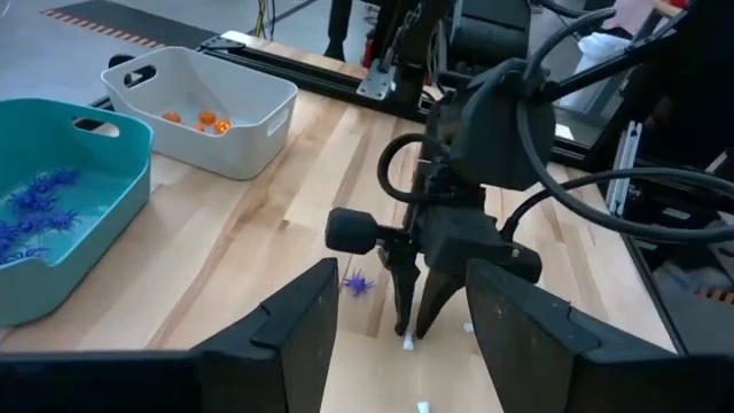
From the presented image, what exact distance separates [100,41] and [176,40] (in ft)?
1.512

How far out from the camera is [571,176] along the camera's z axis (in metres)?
0.632

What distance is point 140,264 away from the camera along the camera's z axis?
337mm

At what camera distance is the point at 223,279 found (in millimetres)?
344

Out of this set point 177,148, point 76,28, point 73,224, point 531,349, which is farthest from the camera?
point 76,28

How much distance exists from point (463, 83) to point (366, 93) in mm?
411

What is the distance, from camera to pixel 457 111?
0.808 feet

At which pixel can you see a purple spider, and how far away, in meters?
(358, 282), 0.372 meters

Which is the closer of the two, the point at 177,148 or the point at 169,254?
the point at 169,254

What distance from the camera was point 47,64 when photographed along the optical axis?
2081mm

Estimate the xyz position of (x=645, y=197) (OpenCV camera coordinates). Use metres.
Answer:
(0.489, -0.022, 0.655)

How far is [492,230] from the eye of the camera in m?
0.269

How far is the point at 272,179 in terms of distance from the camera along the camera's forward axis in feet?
1.520

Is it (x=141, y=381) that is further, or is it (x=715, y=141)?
(x=715, y=141)

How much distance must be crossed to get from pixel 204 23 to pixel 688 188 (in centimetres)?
337.4

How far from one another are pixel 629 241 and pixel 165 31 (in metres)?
3.221

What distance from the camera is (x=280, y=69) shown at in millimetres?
667

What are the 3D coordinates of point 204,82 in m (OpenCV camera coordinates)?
(-0.233, -0.180, 0.521)
